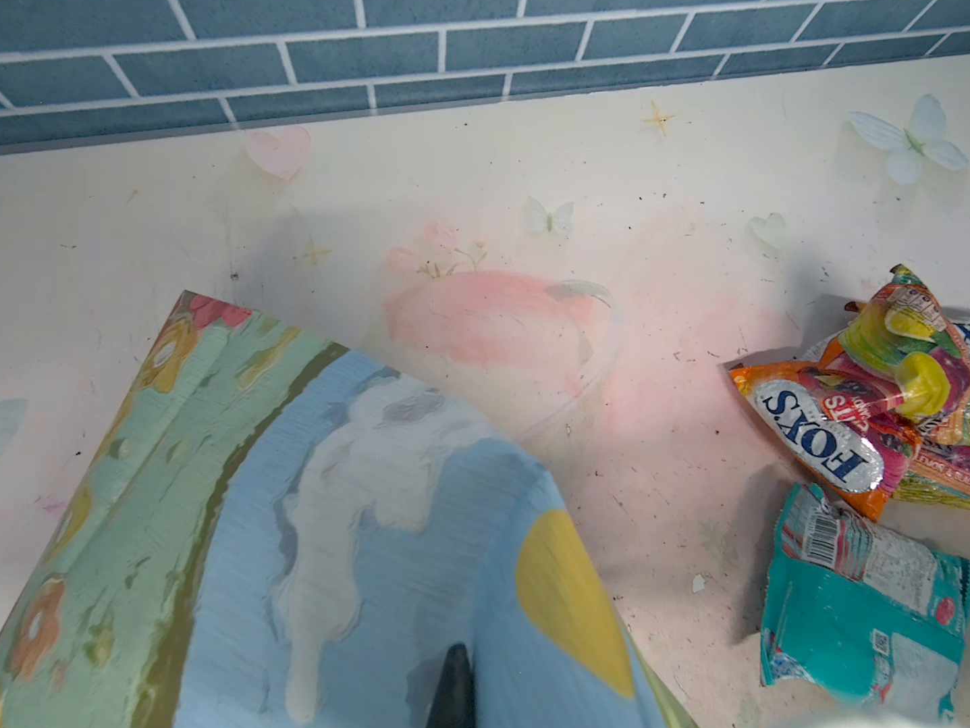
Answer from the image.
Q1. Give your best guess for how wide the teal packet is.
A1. 141 millimetres

